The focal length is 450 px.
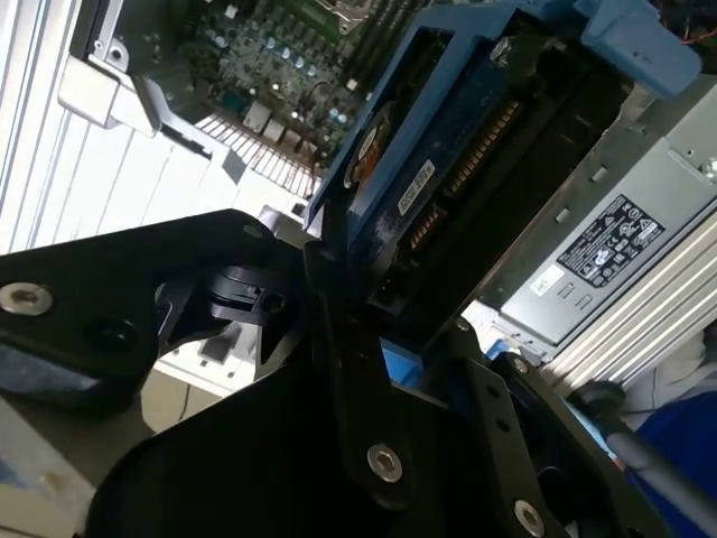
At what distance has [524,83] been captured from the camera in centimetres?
9.3

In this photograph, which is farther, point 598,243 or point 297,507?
point 598,243

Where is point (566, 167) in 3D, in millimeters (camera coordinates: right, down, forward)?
(46, -22, 97)

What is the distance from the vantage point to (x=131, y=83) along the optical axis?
0.275 metres

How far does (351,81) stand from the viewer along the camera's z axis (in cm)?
40.0

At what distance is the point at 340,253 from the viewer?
13.0 centimetres

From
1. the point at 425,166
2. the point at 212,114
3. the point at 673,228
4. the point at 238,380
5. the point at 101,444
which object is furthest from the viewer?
the point at 238,380

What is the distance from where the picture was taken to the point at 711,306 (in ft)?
1.873

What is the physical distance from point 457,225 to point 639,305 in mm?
574

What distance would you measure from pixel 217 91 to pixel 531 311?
342 mm

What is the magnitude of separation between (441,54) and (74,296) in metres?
0.129

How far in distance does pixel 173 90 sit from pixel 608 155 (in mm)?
326

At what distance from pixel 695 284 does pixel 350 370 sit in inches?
24.97

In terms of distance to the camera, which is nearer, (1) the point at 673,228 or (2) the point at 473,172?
(2) the point at 473,172

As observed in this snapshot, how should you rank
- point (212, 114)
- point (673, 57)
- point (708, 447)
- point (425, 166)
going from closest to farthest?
point (673, 57)
point (425, 166)
point (212, 114)
point (708, 447)

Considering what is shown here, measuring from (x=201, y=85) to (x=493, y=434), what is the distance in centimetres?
40.3

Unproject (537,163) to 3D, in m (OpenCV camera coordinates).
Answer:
(0.040, -0.023, 0.098)

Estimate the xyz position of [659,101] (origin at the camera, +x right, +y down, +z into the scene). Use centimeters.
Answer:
(21.6, -11.8, 31.3)

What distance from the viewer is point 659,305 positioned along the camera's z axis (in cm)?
56.6

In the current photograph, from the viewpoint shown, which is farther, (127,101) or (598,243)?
(598,243)

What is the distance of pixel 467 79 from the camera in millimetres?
116

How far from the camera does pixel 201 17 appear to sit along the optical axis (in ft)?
1.260

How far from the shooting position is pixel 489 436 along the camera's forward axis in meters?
0.082
